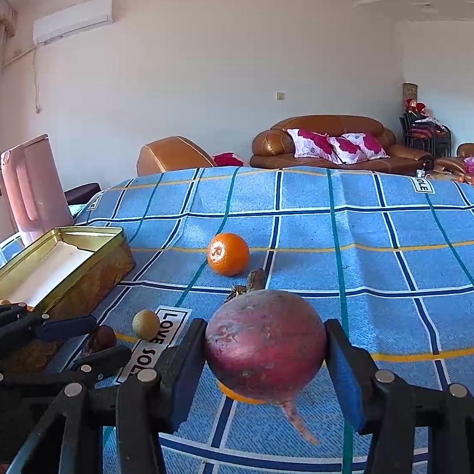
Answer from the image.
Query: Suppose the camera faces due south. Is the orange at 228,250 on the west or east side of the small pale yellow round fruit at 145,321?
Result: west
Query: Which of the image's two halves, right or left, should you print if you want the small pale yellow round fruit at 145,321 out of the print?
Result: right
